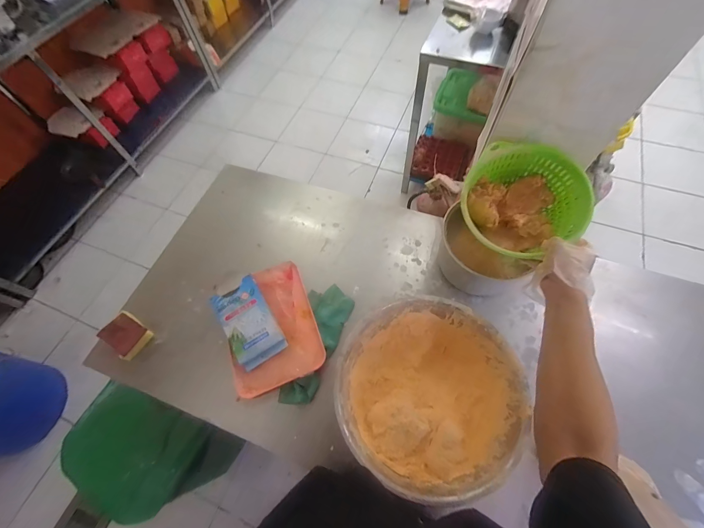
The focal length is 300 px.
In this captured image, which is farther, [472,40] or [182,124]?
[182,124]

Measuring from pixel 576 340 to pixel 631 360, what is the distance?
1.604ft

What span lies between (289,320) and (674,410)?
2.836 ft

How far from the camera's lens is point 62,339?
1566mm

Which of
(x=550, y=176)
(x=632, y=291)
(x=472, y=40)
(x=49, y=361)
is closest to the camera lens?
(x=550, y=176)

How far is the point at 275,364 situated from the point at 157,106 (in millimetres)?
2285

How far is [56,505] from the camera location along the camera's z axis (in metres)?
1.254

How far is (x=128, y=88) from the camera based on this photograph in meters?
1.949

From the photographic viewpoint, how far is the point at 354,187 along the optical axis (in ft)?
6.231

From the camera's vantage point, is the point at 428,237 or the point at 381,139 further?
the point at 381,139

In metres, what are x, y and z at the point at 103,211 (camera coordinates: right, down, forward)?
(-1.507, -0.320, 1.834)

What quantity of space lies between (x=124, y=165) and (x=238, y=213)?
1480mm

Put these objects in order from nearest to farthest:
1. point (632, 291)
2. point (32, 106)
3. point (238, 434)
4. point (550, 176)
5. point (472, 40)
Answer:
point (550, 176), point (238, 434), point (632, 291), point (472, 40), point (32, 106)

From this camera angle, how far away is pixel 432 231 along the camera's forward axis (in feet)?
2.842

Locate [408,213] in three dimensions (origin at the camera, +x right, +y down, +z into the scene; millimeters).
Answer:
(171, -154, 917)

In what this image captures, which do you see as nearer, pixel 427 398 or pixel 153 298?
pixel 427 398

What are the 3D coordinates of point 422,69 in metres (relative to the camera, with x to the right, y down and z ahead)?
(0.285, -0.788, 1.227)

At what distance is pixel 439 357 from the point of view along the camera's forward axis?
2.248ft

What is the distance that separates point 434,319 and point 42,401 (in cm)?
168.8

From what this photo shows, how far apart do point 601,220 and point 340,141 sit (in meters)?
1.770

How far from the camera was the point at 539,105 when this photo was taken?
1.731ft

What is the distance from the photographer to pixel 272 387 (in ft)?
2.237

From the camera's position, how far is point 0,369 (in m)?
1.154
